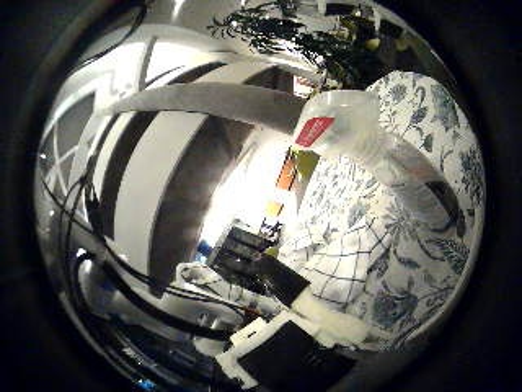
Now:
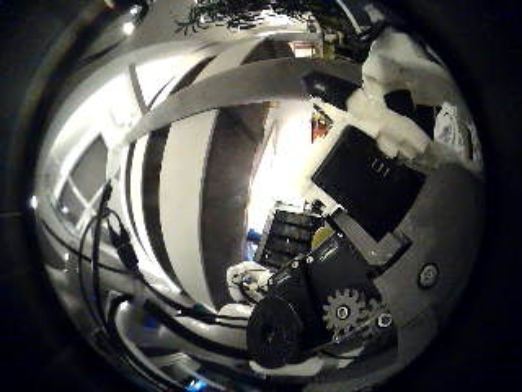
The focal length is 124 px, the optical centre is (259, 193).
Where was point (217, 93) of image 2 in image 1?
[213, 101]
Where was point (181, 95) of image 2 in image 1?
[181, 88]
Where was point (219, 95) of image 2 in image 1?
[213, 103]
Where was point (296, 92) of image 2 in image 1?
[281, 126]
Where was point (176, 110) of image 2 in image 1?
[170, 100]
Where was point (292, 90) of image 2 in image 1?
[279, 124]
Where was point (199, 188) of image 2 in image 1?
[166, 181]
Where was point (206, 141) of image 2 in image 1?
[187, 139]
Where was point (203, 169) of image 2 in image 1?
[175, 164]
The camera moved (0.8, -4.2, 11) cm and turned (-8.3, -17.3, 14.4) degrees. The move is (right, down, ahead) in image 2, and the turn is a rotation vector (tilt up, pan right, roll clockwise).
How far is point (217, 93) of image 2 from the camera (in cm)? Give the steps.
In image 1: (213, 101)
Lens distortion: too large to triangulate
Estimated depth ≈ 141.0 cm
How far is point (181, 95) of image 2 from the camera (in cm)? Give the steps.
In image 1: (181, 88)
Lens distortion: too large to triangulate
Estimated depth ≈ 151.4 cm
